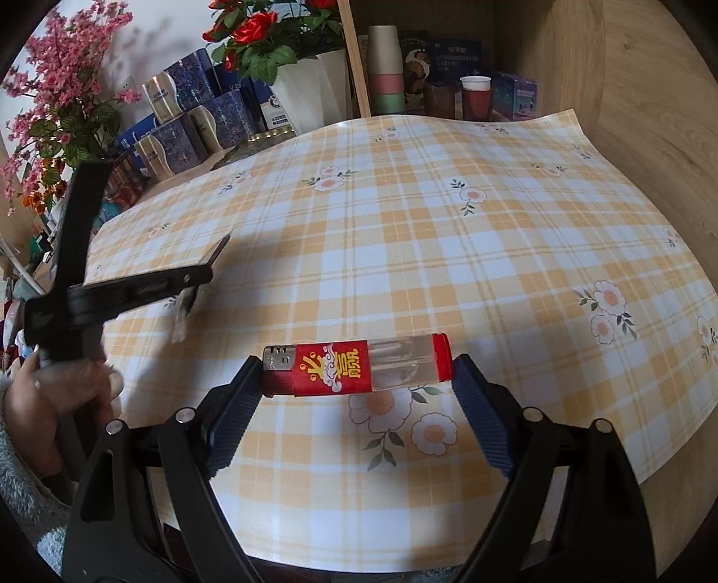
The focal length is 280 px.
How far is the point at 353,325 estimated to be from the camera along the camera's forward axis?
19.8cm

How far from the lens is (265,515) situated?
11.8 cm

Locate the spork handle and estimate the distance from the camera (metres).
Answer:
(218, 251), 0.263 metres

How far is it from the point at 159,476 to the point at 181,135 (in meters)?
0.790

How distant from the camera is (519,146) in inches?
13.96

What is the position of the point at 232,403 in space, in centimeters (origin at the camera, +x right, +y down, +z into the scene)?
(-4.3, 4.0, 8.1)

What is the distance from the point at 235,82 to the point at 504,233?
0.773 m

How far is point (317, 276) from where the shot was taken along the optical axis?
0.234 m

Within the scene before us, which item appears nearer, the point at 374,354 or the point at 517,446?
the point at 517,446

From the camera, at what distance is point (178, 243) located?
0.322m

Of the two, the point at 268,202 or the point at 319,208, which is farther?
the point at 268,202

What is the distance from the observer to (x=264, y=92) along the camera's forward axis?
23.22 inches

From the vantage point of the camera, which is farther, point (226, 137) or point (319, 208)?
point (226, 137)

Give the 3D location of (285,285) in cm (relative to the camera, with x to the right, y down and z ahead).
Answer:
(-6.4, -0.2, 23.4)

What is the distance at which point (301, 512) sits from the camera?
119 mm

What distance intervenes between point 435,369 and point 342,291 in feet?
0.399

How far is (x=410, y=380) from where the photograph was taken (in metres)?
0.110

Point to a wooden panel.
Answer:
(651, 112)

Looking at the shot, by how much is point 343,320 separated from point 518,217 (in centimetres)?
20.4
